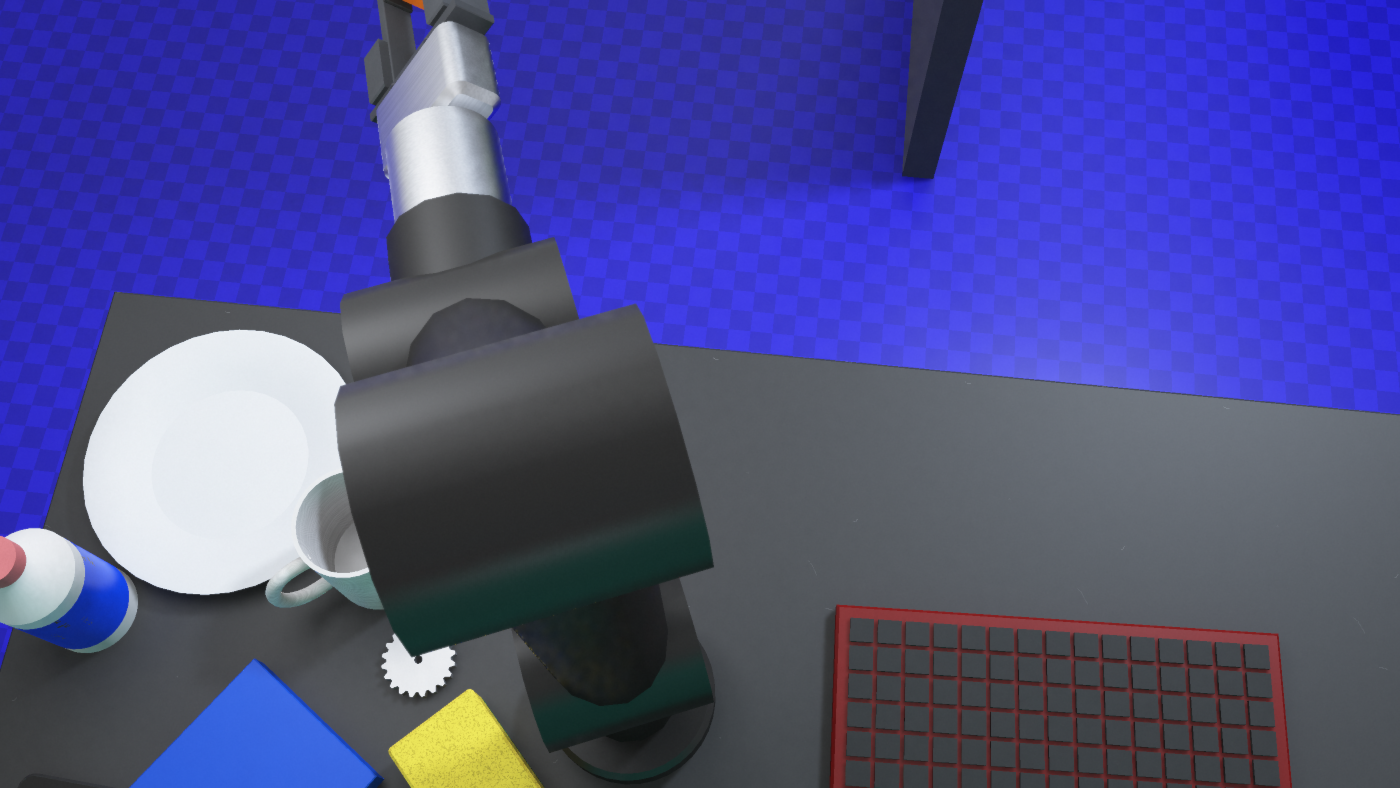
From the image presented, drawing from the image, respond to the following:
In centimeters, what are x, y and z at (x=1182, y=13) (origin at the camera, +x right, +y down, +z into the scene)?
(72.5, -57.2, 198.6)

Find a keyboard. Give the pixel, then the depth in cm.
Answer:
(1052, 703), 88.2 cm

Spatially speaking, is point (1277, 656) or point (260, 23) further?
point (260, 23)

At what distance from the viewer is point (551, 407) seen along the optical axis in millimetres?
376

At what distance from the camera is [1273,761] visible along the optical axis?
2.841 feet

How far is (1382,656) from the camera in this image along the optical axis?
0.91m

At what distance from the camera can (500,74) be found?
1.97m

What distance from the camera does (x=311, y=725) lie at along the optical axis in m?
0.88

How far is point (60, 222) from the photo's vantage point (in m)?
1.89

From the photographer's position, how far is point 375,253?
1.86 meters

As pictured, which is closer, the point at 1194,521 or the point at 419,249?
the point at 419,249

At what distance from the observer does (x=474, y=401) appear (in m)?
0.38

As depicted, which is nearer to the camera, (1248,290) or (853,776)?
(853,776)

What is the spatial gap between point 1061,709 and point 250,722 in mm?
542

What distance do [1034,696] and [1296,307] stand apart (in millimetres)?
1141

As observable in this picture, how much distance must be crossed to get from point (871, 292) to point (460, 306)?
1339 millimetres

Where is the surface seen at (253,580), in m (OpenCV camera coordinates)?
(-0.312, 0.130, 0.923)

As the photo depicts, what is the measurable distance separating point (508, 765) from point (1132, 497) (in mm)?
476
